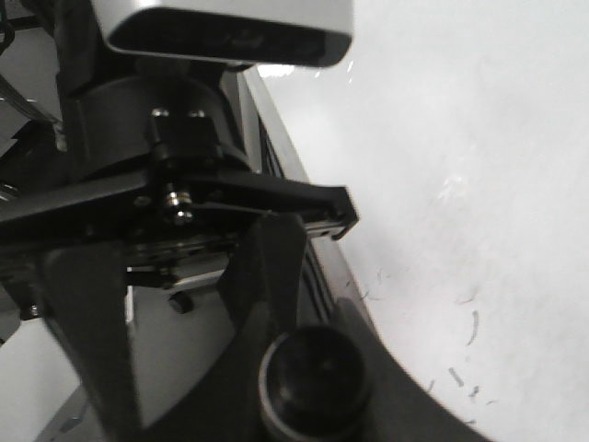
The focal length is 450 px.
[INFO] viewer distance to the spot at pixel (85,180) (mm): 137
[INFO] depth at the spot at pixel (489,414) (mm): 223
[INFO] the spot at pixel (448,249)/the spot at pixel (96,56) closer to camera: spot at pixel (96,56)
